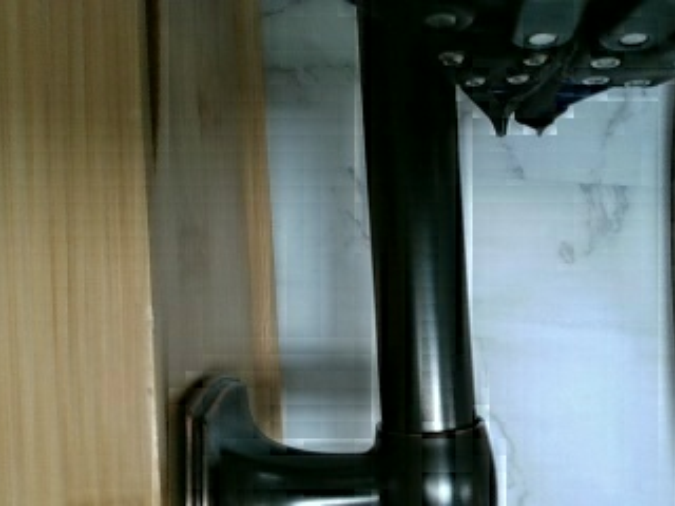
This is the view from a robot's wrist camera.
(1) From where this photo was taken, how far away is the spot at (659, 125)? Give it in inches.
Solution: Approx. 8.7 in
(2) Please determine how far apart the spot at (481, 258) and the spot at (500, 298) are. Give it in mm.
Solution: Approx. 15 mm
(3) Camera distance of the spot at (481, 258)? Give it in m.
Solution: Approx. 0.223 m
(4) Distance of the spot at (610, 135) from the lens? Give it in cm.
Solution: Approx. 22.2 cm
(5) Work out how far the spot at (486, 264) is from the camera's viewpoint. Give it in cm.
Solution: Approx. 22.3 cm
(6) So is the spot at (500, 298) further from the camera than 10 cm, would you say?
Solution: Yes
